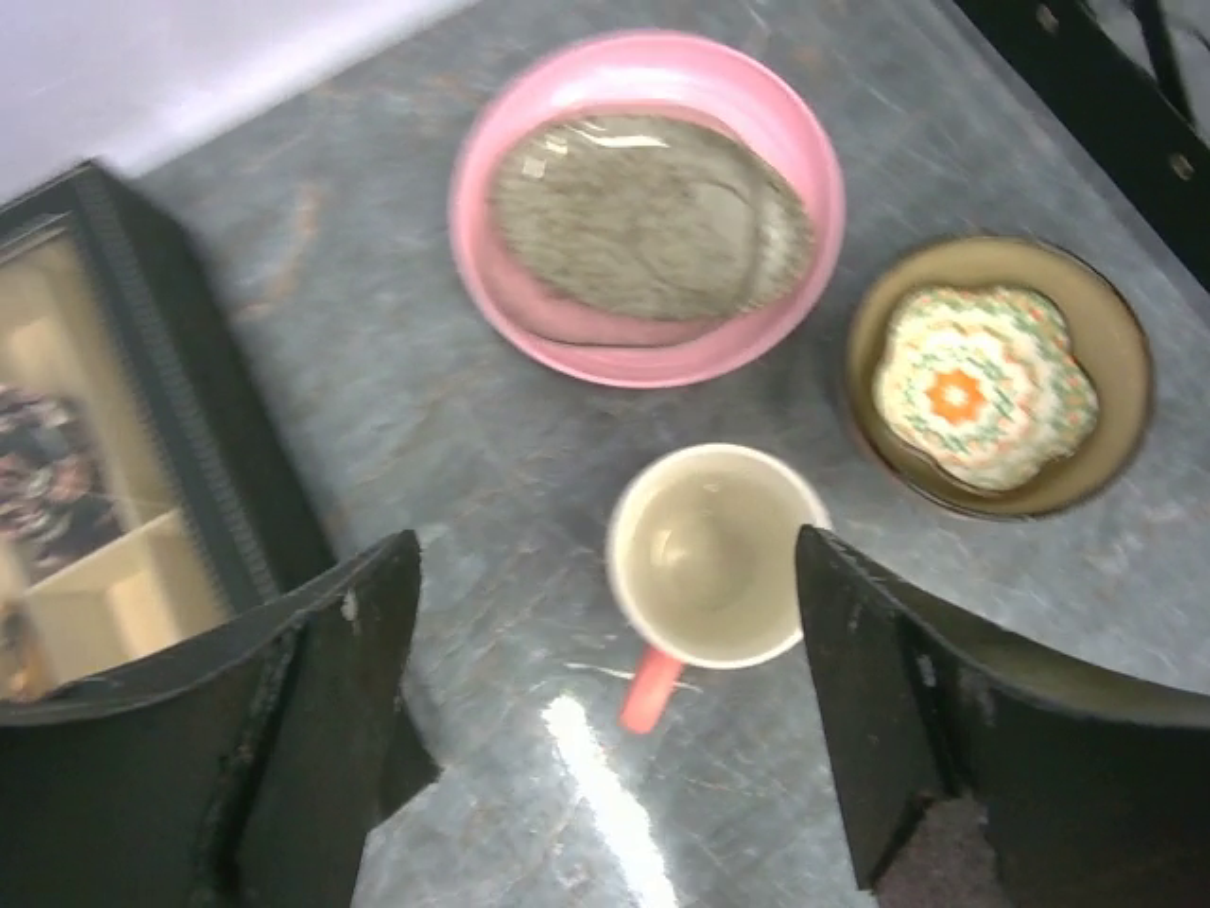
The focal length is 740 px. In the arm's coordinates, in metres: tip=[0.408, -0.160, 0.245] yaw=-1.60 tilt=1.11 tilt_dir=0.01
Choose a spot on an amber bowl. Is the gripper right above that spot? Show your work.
Amber bowl: at (1123, 384)
Spot straight below the gripper: (644, 587)
Gap right in the picture ≈ 0.207 m
Gap up in the picture ≈ 0.084 m
Picture right, in the arm's axes = (cos(yaw), sin(yaw)) = (cos(-1.60), sin(-1.60)) = (-0.029, -1.000)
Picture up, in the arm's axes = (-sin(yaw), cos(yaw)) = (1.000, -0.029)
Move = gap right * picture right + gap up * picture up = 0.207 * (-0.029, -1.000) + 0.084 * (1.000, -0.029) = (0.078, -0.209) m
Goal = tip + move = (0.408, -0.160) + (0.078, -0.209) = (0.486, -0.369) m
Distance to move = sqrt(0.078^2 + (-0.209)^2) = 0.223 m
Lined up (within 0.02 m)? 0.223 >= 0.02, so no
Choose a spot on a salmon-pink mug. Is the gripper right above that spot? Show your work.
Salmon-pink mug: at (717, 560)
Spot straight below the gripper: (644, 587)
Gap right in the picture ≈ 0.030 m
Gap up in the picture ≈ 0.013 m
Picture right, in the arm's axes = (cos(yaw), sin(yaw)) = (cos(-1.60), sin(-1.60)) = (-0.029, -1.000)
Picture up, in the arm's axes = (-sin(yaw), cos(yaw)) = (1.000, -0.029)
Move = gap right * picture right + gap up * picture up = 0.030 * (-0.029, -1.000) + 0.013 * (1.000, -0.029) = (0.012, -0.030) m
Goal = tip + move = (0.408, -0.160) + (0.012, -0.030) = (0.420, -0.190) m
Distance to move = sqrt(0.012^2 + (-0.030)^2) = 0.032 m
Lined up (within 0.02 m)? 0.032 >= 0.02, so no
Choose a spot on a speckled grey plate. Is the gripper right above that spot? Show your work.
Speckled grey plate: at (653, 218)
Spot straight below the gripper: (644, 587)
Gap right in the picture ≈ 0.004 m
Gap up in the picture ≈ 0.199 m
Picture right, in the arm's axes = (cos(yaw), sin(yaw)) = (cos(-1.60), sin(-1.60)) = (-0.029, -1.000)
Picture up, in the arm's axes = (-sin(yaw), cos(yaw)) = (1.000, -0.029)
Move = gap right * picture right + gap up * picture up = 0.004 * (-0.029, -1.000) + 0.199 * (1.000, -0.029) = (0.199, -0.010) m
Goal = tip + move = (0.408, -0.160) + (0.199, -0.010) = (0.607, -0.170) m
Distance to move = sqrt(0.199^2 + (-0.010)^2) = 0.199 m
Lined up (within 0.02 m)? 0.199 >= 0.02, so no
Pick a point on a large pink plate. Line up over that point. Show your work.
Large pink plate: at (641, 69)
Spot straight below the gripper: (644, 587)
Gap right in the picture ≈ 0.001 m
Gap up in the picture ≈ 0.284 m
Picture right, in the arm's axes = (cos(yaw), sin(yaw)) = (cos(-1.60), sin(-1.60)) = (-0.029, -1.000)
Picture up, in the arm's axes = (-sin(yaw), cos(yaw)) = (1.000, -0.029)
Move = gap right * picture right + gap up * picture up = 0.001 * (-0.029, -1.000) + 0.284 * (1.000, -0.029) = (0.284, -0.009) m
Goal = tip + move = (0.408, -0.160) + (0.284, -0.009) = (0.692, -0.169) m
Distance to move = sqrt(0.284^2 + (-0.009)^2) = 0.284 m
Lined up already (within 0.02 m)? 0.284 >= 0.02, so no
